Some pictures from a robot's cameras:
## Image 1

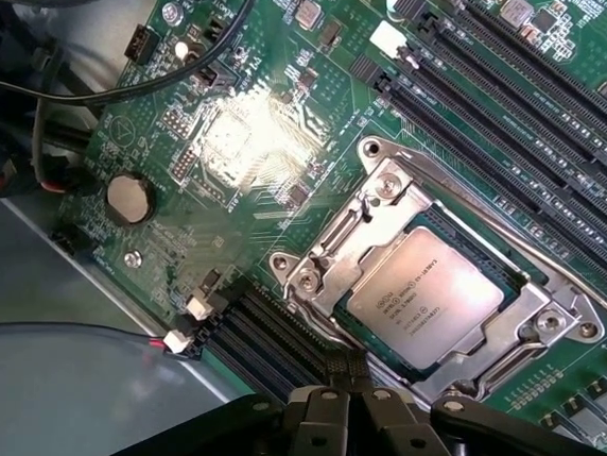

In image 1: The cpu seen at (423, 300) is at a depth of 14.1cm.
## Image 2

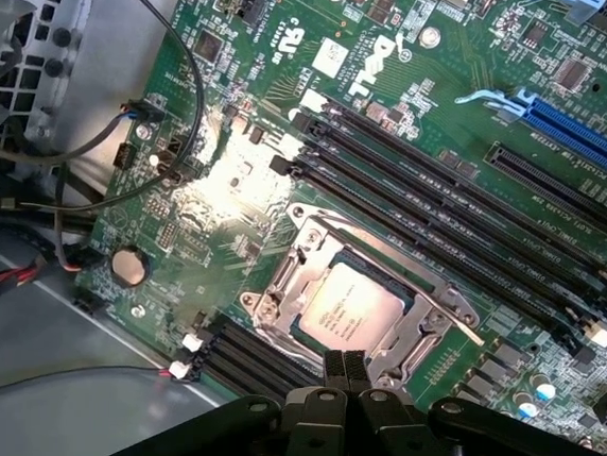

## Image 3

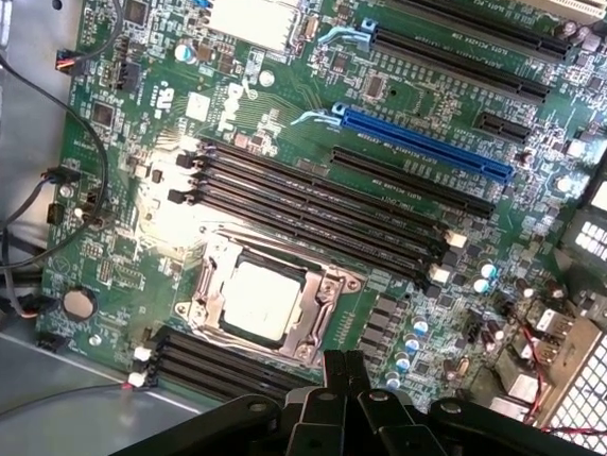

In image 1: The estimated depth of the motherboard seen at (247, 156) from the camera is 15.7cm.
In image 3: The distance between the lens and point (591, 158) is 20.7cm.
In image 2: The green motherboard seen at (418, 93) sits 17.3cm from the camera.
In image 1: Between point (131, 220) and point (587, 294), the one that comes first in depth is point (587, 294).
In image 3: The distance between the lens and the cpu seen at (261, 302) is 24.5cm.
